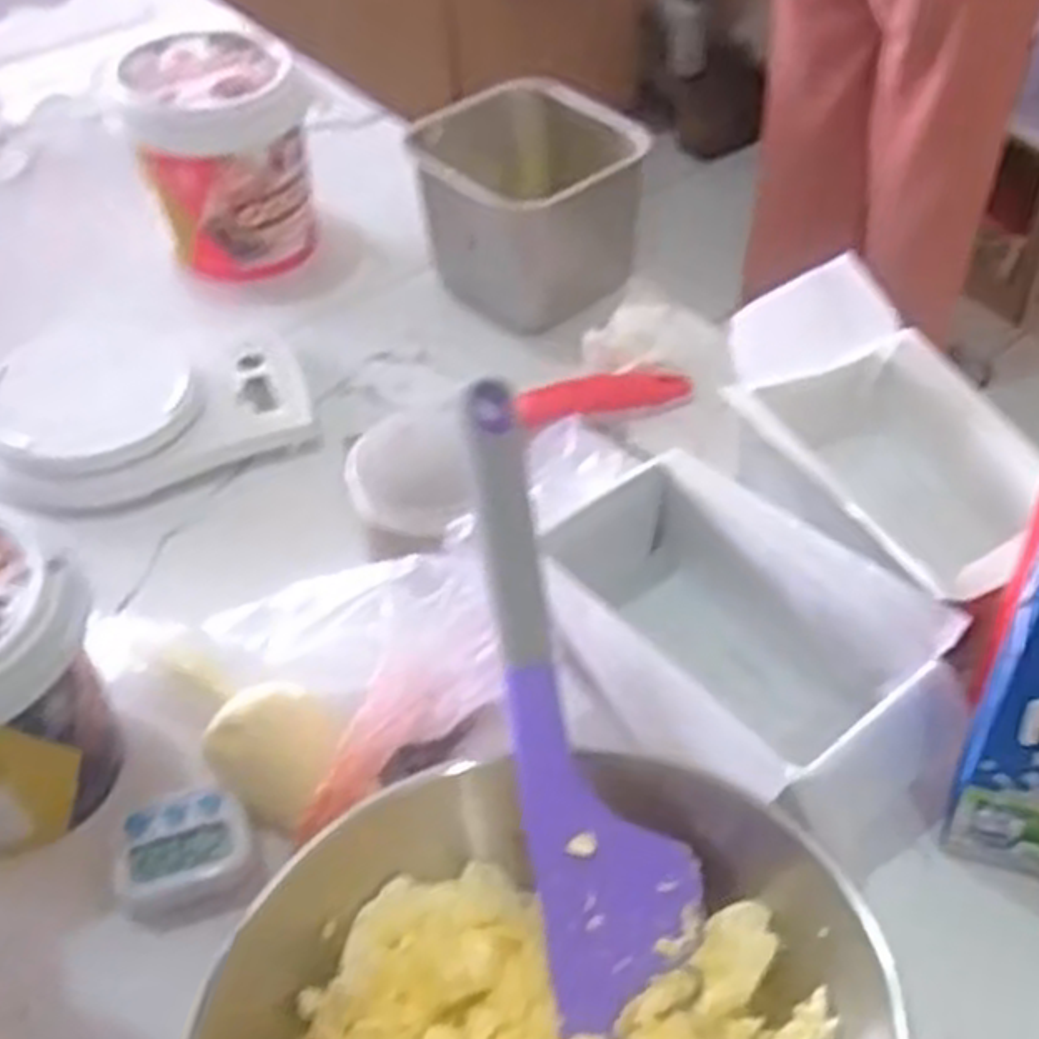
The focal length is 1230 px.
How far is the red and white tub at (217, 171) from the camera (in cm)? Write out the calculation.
Edge pixels: (216, 30), (216, 283)
True span ~ 17.9 cm
Span in pixels = 283 - 30 = 253 px
Depth = focal length * true span / span in pixels = 1230 * 17.9 / 253 = 87.0 cm
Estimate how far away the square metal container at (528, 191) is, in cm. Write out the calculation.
Edge pixels: (526, 78), (526, 337)
True span ~ 18.6 cm
Span in pixels = 337 - 78 = 259 px
Depth = focal length * true span / span in pixels = 1230 * 18.6 / 259 = 88.3 cm
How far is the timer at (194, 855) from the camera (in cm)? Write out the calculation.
Edge pixels: (116, 854), (257, 855)
True span ~ 7.0 cm
Span in pixels = sqrt((257 - 116)**2 + (855 - 854)**2) = 141 px
Depth = focal length * true span / span in pixels = 1230 * 7.0 / 141 = 61.1 cm
